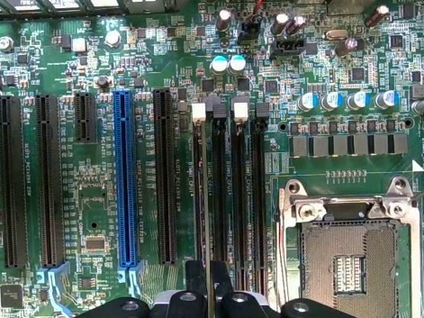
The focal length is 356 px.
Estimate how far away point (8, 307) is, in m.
0.193
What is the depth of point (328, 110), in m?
0.186
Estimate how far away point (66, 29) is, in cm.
19.0
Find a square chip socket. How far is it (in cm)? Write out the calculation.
Pixel: (350, 266)
Opposite edges: (304, 272), (391, 272)
Apparent span = 391 - 304 = 87 px
Real span: about 4.6 cm
Depth = focal length * real span / apparent span = 356 * 4.6 / 87 = 18.8 cm
